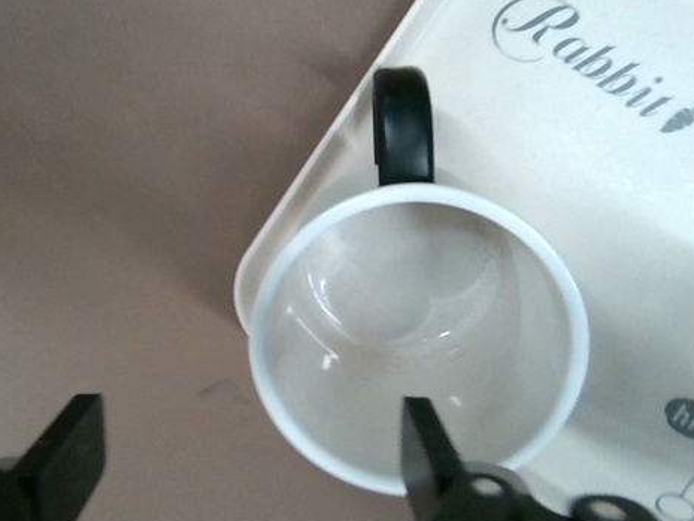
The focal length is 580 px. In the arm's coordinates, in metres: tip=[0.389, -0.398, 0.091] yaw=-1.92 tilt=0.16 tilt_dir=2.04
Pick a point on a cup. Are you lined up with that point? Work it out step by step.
Cup: at (411, 287)
Where the gripper would land: (257, 416)
Gap right in the image ≈ 0.052 m
Gap up in the image ≈ 0.014 m
Image right, in the arm's axes = (cos(yaw), sin(yaw)) = (cos(-1.92), sin(-1.92)) = (-0.342, -0.940)
Image up, in the arm's axes = (-sin(yaw), cos(yaw)) = (0.940, -0.342)
Move = gap right × image right + gap up × image up = 0.052 × (-0.342, -0.940) + 0.014 × (0.940, -0.342) = (-0.005, -0.054) m
Goal = tip + move = (0.389, -0.398) + (-0.005, -0.054) = (0.384, -0.452) m
Distance to move = √((-0.005)² + (-0.054)²) = 0.054 m
Lined up (within 0.02 m)? 0.054 ≥ 0.02, so no
